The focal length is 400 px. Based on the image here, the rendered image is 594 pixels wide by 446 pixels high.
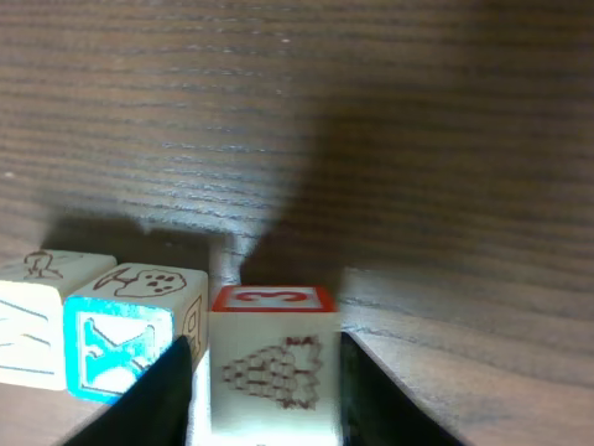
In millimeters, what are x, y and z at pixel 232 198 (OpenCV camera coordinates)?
(-20, -7, 120)

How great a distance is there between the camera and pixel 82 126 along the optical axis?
0.119m

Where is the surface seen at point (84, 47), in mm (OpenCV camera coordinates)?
(-64, -53, 115)

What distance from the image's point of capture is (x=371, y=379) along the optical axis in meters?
0.072

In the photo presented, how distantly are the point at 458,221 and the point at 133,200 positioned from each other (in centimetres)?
9.7

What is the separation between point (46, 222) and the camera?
0.413ft

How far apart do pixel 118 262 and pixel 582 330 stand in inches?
5.47

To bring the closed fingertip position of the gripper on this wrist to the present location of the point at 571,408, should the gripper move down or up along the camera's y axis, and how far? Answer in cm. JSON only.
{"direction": "down", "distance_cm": 1.9}

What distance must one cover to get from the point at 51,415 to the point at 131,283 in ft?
0.255

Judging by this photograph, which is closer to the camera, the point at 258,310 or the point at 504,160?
the point at 258,310

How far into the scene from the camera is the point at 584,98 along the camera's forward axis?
108mm

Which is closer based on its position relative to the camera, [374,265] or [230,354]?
[230,354]

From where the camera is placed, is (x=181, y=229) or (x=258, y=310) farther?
(x=181, y=229)

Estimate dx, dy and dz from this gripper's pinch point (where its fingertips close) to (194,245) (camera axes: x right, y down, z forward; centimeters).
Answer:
(-2.2, -2.7, 2.9)

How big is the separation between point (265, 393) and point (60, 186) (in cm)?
9.3

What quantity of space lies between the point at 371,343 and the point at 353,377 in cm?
4.9

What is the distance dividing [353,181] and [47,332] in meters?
0.093

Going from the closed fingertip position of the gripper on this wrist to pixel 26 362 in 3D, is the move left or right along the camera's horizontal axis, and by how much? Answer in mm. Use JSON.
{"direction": "left", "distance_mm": 64}

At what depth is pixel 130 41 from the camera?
0.113m

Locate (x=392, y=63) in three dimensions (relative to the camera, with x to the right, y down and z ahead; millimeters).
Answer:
(25, -43, 110)

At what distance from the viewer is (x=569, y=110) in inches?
4.30

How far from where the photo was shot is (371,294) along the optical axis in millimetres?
122

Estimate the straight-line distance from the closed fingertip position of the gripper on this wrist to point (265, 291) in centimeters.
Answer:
2.1

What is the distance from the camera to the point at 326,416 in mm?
89

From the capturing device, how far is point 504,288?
0.390 ft
